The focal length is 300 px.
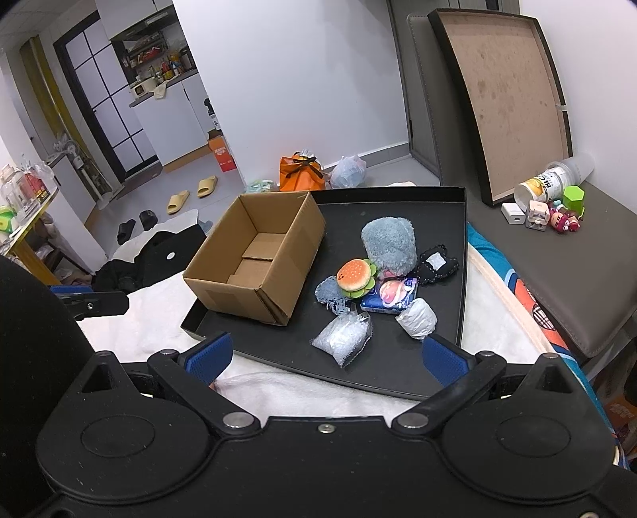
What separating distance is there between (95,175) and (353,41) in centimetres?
287.2

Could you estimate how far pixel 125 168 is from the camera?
2604 mm

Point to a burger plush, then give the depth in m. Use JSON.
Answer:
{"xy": [356, 276], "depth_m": 0.396}

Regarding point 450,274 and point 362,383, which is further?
point 450,274

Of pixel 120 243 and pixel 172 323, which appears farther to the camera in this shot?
pixel 120 243

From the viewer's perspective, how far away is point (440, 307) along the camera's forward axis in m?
0.384

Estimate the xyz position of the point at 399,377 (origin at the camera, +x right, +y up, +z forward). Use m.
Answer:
(0.089, -0.141, 0.338)

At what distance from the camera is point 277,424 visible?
55mm

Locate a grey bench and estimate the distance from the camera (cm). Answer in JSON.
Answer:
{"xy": [557, 271], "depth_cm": 38.9}

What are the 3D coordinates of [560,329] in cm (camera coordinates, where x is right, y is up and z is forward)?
(33.1, -9.4, 31.6)

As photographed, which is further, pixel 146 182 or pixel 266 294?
pixel 146 182

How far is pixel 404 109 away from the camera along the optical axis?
1.403 metres

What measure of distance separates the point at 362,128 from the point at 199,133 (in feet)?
5.206

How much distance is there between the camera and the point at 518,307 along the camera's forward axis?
1.107 feet

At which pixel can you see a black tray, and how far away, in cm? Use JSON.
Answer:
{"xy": [398, 375], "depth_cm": 34.0}

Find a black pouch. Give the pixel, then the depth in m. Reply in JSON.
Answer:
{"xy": [436, 263], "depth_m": 0.406}

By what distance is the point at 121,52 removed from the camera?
5.786ft

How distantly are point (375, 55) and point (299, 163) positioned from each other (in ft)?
2.211

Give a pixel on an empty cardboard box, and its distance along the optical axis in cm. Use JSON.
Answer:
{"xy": [255, 263], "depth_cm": 53.6}

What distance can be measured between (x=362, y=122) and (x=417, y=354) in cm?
134.4

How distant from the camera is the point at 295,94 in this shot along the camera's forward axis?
121.8 centimetres

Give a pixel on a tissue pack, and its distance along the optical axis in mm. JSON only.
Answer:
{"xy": [392, 299], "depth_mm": 390}

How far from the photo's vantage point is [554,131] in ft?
1.767
